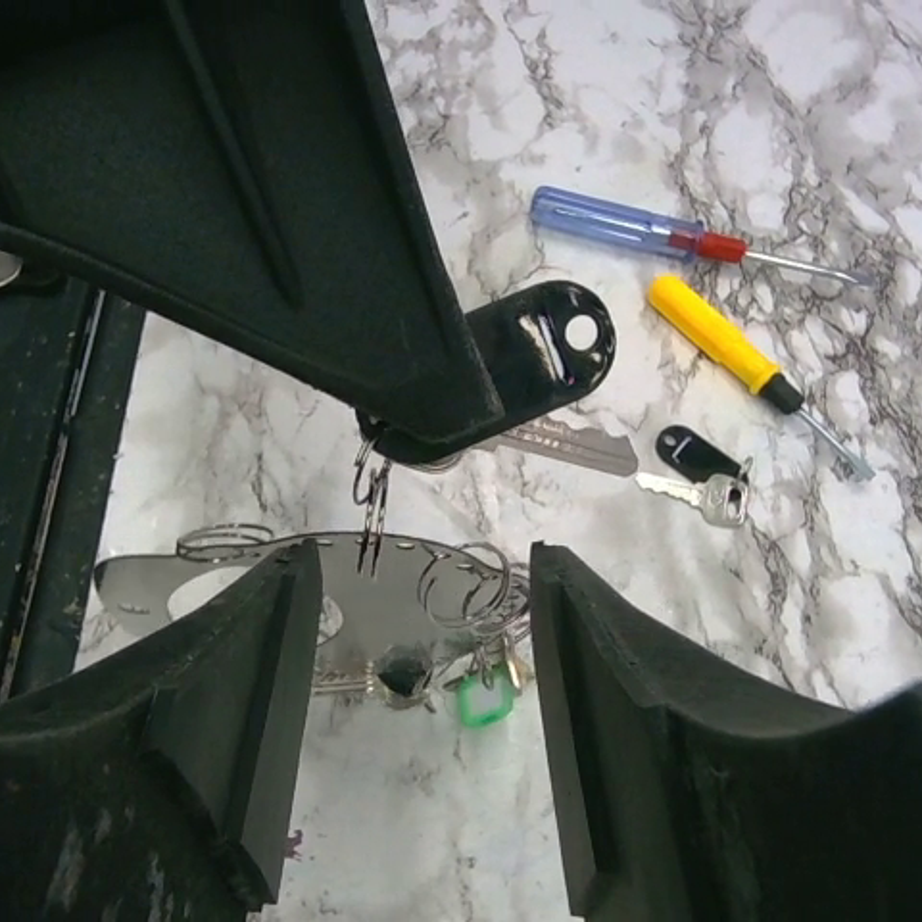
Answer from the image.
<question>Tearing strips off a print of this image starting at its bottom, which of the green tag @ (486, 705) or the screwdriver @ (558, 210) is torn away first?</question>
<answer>the green tag</answer>
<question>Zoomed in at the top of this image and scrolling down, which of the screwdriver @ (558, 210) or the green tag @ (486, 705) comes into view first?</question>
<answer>the screwdriver</answer>
